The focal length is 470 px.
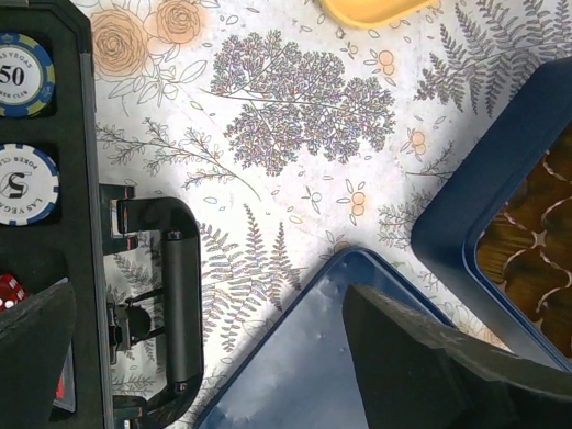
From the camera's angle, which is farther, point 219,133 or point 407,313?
point 219,133

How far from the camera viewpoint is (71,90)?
8.58 inches

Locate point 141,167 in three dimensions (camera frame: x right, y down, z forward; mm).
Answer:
(-89, -29, 282)

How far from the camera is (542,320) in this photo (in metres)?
0.364

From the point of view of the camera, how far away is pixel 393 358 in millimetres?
112

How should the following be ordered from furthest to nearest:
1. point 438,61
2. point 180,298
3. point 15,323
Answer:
point 438,61 → point 180,298 → point 15,323

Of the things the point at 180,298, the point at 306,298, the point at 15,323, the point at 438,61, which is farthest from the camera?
the point at 438,61

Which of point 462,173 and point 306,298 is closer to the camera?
point 306,298

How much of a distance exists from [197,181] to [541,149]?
21.2cm

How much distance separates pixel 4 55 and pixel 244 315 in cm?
20.7

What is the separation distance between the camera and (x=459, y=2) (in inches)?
13.90

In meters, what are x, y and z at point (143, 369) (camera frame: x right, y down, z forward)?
(-0.093, 0.100, 0.292)

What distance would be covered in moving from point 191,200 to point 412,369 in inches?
8.51

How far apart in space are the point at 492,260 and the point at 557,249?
52 millimetres

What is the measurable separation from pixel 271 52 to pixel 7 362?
259 mm

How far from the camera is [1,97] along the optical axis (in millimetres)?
209

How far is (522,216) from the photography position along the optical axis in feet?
1.143

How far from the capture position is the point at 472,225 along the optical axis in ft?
1.002

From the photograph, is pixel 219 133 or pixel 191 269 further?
pixel 219 133

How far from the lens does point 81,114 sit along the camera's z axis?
0.722ft

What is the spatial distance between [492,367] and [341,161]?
255mm

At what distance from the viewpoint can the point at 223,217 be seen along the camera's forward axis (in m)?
0.304

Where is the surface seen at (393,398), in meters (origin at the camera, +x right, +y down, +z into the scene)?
(0.025, 0.043, 0.112)
